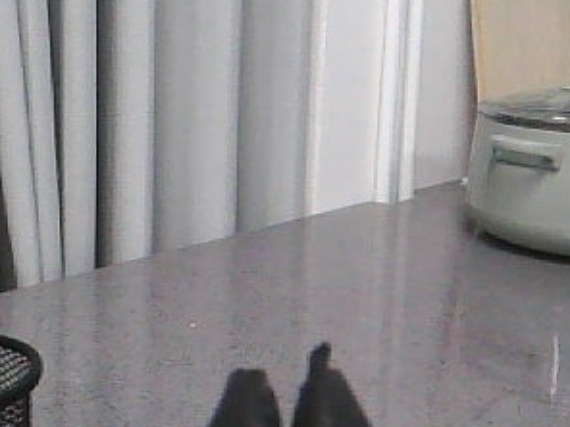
### how far away is the point at <266, 233> from the camera in this shot
Give it in mm.
About 984 millimeters.

### how far away is the point at <451, 102> from the camera in this shot
Give it in mm.
About 1239 millimeters.

### how far away is the point at <106, 79> from the camera in this shot
Give it in mm.
About 852 millimeters.

### how far away is the point at <380, 135> from the camera in this shot
Give it in mm.
About 1137 millimeters.

### how far away is the point at <289, 62> from the camera in this shot
Give it in mm.
About 1014 millimeters.

### how far away is the point at <457, 56> from the camera in this shot
Give it in mm.
About 1231 millimeters.

